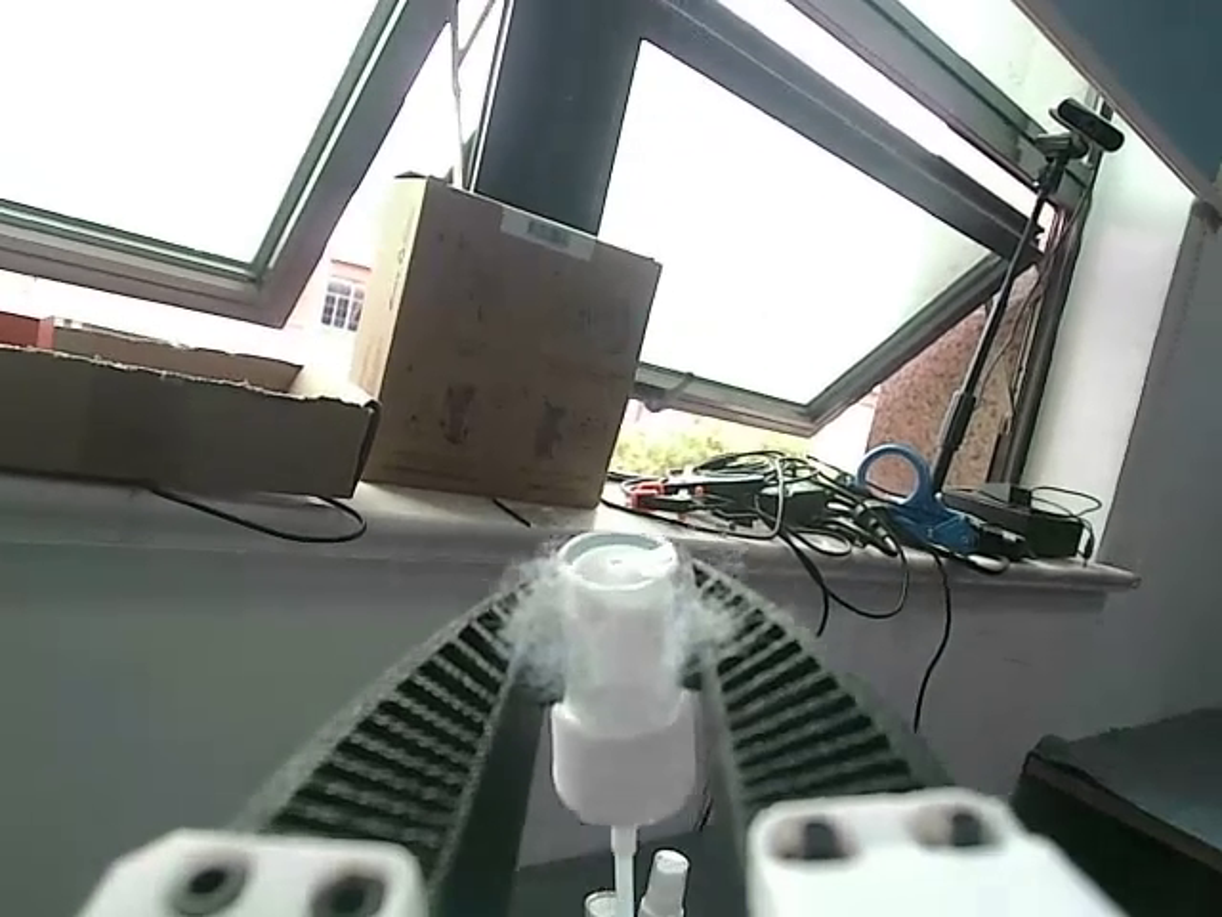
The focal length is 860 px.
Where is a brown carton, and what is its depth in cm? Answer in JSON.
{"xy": [508, 346], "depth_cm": 58.0}
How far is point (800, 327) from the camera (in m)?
1.421
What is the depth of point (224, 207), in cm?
92.2
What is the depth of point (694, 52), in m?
0.834
